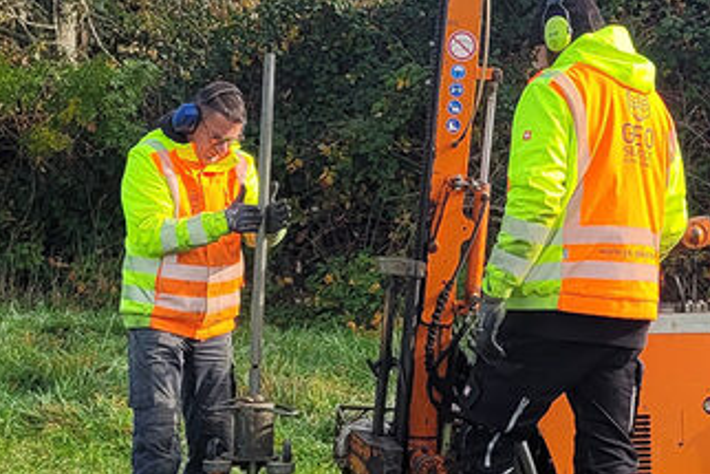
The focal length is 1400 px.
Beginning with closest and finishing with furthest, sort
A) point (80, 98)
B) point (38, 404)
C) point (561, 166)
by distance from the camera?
point (561, 166) < point (38, 404) < point (80, 98)

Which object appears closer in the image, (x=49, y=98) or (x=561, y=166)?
(x=561, y=166)

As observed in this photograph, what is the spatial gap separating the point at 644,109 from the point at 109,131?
9.27 m

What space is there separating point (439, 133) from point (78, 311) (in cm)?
775

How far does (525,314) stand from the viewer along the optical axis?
14.9 ft

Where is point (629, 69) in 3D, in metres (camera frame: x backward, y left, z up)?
(-4.65, -0.93, 0.57)

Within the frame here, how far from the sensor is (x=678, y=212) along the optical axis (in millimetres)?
4993

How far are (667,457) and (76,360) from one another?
5.53 m

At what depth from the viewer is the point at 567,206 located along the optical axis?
4.54 metres

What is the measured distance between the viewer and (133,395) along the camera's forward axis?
5390 millimetres

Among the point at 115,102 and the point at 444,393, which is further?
the point at 115,102

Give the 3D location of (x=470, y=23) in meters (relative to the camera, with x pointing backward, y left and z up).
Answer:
(-5.27, -0.44, 0.81)

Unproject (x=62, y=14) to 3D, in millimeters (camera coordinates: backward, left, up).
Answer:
(-14279, 2895, 2224)

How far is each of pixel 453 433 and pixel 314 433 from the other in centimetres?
333

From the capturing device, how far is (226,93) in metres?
5.42

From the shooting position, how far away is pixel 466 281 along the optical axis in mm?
5270

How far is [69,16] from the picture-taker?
14304mm

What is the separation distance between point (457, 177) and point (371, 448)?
3.52 feet

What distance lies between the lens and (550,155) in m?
4.45

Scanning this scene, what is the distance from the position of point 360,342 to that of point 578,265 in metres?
6.68

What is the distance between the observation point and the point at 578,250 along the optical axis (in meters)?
4.49

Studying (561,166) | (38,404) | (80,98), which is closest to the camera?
(561,166)

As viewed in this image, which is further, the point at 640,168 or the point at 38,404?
the point at 38,404
